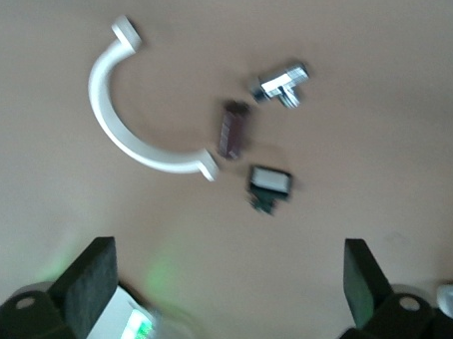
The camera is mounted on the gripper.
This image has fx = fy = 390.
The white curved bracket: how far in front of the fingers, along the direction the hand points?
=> Roughly 28.4 cm.
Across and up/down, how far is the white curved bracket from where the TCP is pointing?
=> Shift it 15.2 cm to the left and 2.6 cm up.
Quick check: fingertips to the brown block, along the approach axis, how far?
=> 25.2 cm.
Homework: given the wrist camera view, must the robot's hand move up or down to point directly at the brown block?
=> It has to go up to point at the brown block.
